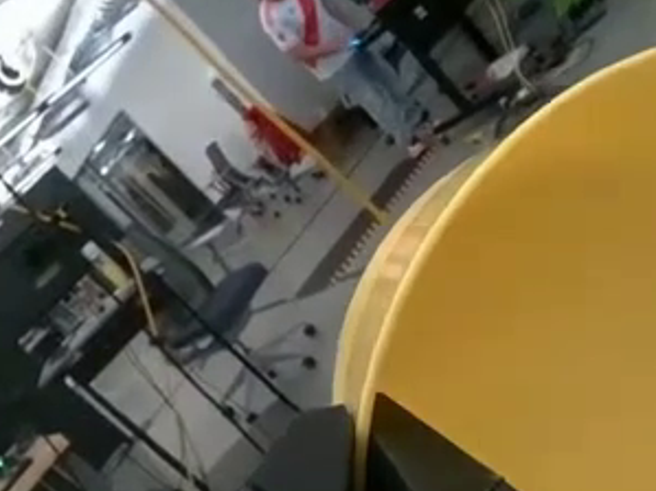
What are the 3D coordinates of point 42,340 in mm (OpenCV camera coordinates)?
(-1028, 343, 2469)

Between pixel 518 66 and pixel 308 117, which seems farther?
pixel 308 117

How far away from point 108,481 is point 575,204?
8.273 ft

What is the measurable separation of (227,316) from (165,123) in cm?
240.4

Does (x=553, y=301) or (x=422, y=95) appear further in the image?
(x=422, y=95)

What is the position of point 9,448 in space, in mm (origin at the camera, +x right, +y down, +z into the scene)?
(-1137, 723, 2409)

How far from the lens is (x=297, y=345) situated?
3766 millimetres

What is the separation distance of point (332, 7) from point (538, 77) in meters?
1.379

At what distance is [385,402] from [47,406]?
260.0 centimetres

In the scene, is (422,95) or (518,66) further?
(422,95)

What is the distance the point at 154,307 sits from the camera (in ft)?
8.375

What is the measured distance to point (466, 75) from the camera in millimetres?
4583

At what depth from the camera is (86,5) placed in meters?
4.943

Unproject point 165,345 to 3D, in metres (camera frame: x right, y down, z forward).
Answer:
(-0.638, 0.391, 2.726)

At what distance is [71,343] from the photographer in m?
2.479

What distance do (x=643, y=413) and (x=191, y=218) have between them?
4887mm

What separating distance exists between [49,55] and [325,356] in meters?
2.935

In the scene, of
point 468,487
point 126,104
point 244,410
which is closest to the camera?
point 468,487

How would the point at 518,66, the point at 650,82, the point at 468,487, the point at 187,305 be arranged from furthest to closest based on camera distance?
the point at 518,66 → the point at 187,305 → the point at 650,82 → the point at 468,487

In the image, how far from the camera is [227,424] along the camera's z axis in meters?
3.314

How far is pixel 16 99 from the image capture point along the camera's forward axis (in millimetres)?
4579

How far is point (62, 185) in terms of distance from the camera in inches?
97.69

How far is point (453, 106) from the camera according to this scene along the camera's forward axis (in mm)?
4770
